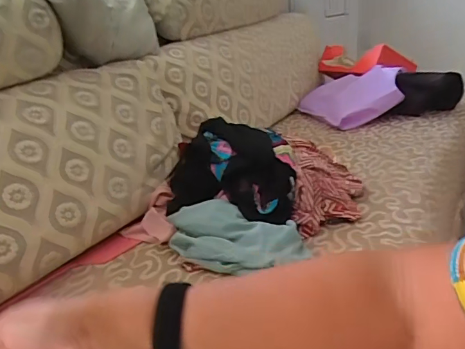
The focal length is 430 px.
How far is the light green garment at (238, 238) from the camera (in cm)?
70.7
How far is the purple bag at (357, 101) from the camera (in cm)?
115.8
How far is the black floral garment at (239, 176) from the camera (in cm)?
79.1
